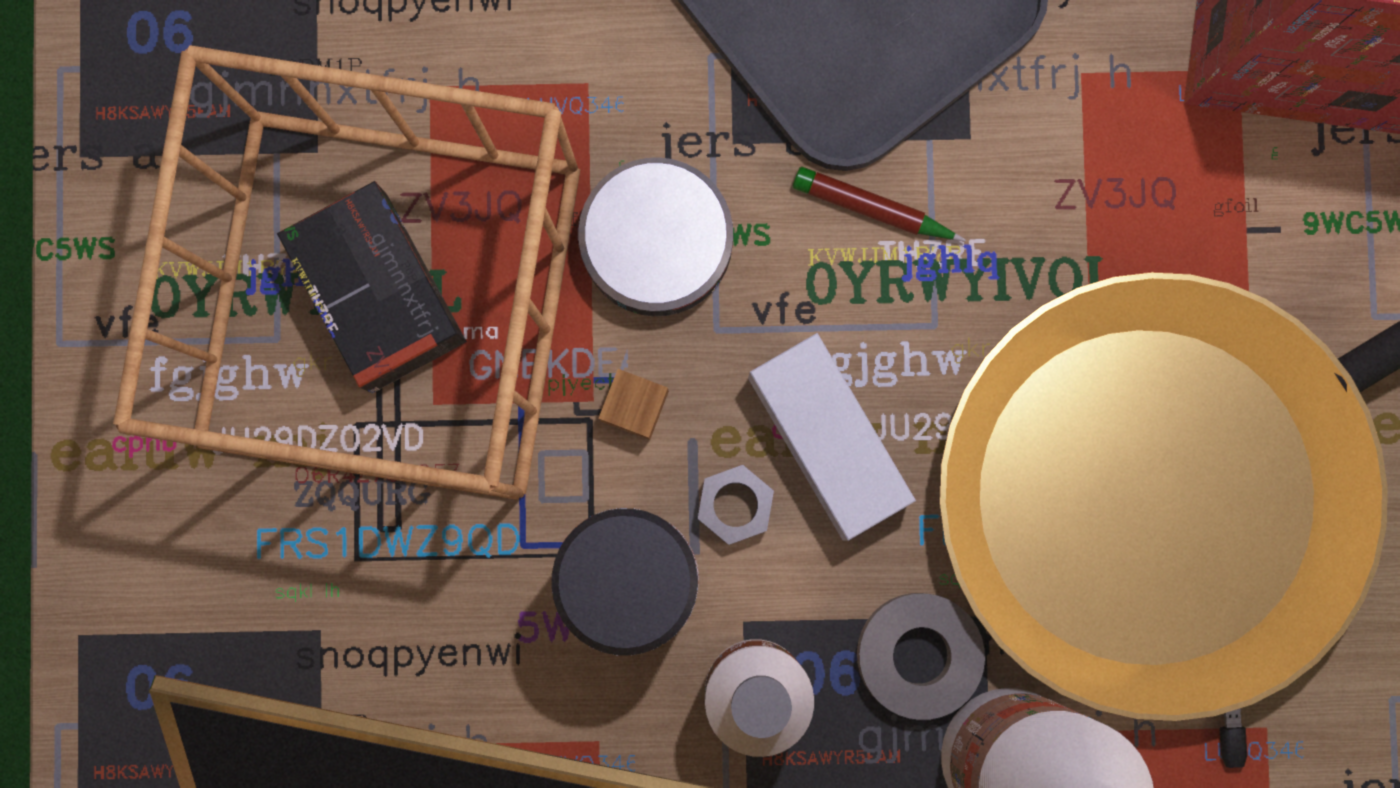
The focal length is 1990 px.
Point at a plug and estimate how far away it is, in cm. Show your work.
Position in the image: (1233, 740)
Edge pixels: (1231, 711), (1235, 767)
Size in pixels = sqrt((1235 - 1231)^2 + (767 - 711)^2) = 56 px
True size: about 3.1 cm
Depth = focal length * true size / size in pixels = 1990 * 3.1 / 56 = 110.2 cm
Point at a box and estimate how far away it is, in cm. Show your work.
Position in the image: (371, 287)
Edge pixels: (327, 206), (415, 369)
Size in pixels = sqrt((415 - 327)^2 + (369 - 206)^2) = 185 px
True size: about 10.0 cm
Depth = focal length * true size / size in pixels = 1990 * 10.0 / 185 = 107.6 cm
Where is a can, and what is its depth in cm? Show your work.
Position in the image: (625, 581)
Edge pixels: (597, 649), (651, 514)
Size in pixels = sqrt((651 - 597)^2 + (649 - 514)^2) = 145 px
True size: about 7.2 cm
Depth = focal length * true size / size in pixels = 1990 * 7.2 / 145 = 98.8 cm
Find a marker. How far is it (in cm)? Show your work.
Position in the image: (869, 204)
Edge pixels: (796, 177), (964, 240)
Size in pixels = sqrt((964 - 796)^2 + (240 - 177)^2) = 179 px
True size: about 10.0 cm
Depth = focal length * true size / size in pixels = 1990 * 10.0 / 179 = 111.2 cm
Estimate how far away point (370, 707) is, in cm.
110.0
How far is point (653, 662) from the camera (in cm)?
110.2
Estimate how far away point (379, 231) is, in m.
1.075
